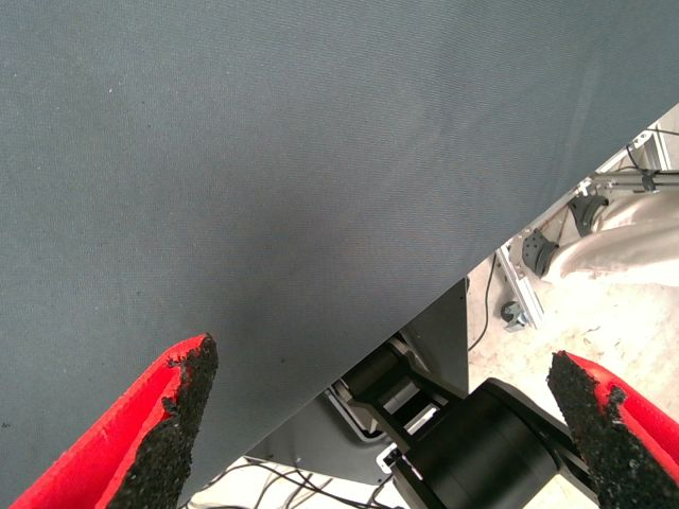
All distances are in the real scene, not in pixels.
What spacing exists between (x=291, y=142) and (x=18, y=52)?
0.321 feet

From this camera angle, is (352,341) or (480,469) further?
(480,469)

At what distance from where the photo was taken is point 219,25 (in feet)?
0.524

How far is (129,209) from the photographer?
0.522 ft

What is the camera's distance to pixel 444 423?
479 mm

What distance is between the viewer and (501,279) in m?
1.200

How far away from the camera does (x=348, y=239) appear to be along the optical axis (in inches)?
7.62

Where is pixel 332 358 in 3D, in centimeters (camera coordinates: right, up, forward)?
(-0.7, -4.9, 20.0)

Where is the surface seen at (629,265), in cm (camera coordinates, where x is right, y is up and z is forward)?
(72.2, -1.8, 104.2)

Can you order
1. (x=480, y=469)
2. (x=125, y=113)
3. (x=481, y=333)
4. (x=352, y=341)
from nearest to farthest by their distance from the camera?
(x=125, y=113)
(x=352, y=341)
(x=480, y=469)
(x=481, y=333)

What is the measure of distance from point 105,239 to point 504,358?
1.274 metres

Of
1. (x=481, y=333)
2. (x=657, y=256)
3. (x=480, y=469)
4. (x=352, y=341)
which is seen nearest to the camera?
(x=352, y=341)

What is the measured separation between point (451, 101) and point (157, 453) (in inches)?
7.49

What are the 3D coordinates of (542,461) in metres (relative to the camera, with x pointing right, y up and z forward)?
(0.205, -0.213, 0.427)

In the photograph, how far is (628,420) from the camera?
7.3 cm

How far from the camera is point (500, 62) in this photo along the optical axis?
206 mm

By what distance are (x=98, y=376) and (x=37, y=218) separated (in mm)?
66

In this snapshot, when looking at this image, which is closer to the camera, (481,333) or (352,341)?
(352,341)

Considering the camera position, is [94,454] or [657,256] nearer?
[94,454]

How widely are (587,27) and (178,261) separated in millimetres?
242

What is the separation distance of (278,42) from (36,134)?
0.096 metres

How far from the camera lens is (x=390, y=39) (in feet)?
0.607

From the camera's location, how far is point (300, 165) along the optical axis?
180 mm
